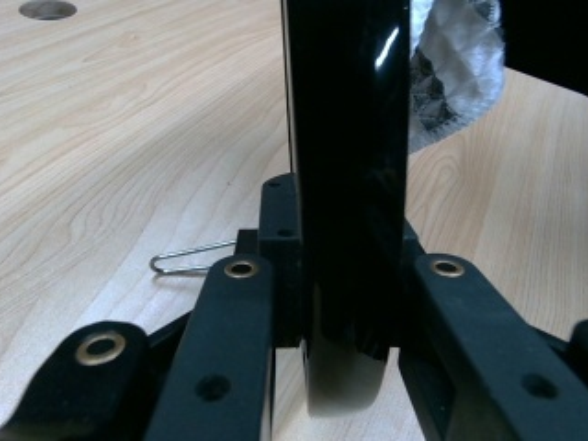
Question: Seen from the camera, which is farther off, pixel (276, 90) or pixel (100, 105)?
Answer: pixel (276, 90)

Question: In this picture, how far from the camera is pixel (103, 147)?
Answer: ~25.9 centimetres

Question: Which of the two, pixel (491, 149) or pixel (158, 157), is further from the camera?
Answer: pixel (491, 149)

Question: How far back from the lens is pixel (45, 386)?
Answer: ~5.3 centimetres

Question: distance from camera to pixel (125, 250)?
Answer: ~20.7 centimetres

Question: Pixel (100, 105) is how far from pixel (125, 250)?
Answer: ~14.0 centimetres

